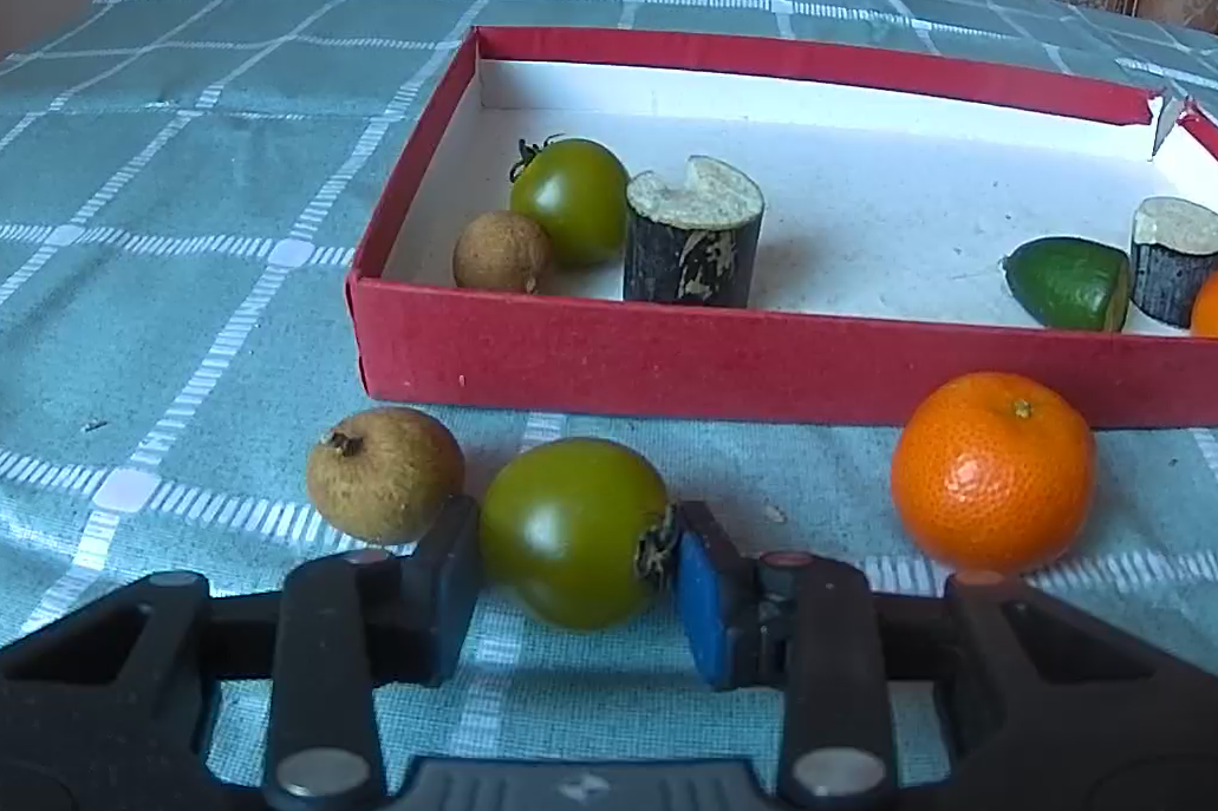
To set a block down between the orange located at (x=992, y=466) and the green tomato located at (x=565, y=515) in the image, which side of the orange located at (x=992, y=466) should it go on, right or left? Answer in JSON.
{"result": "left"}
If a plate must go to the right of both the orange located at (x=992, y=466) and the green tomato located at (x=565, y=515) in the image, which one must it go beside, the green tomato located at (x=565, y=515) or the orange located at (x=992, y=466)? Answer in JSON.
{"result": "the orange"}
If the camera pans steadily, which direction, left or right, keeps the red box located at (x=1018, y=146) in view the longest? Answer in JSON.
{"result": "right"}
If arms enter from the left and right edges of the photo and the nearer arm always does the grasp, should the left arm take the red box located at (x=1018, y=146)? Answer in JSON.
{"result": "no"}
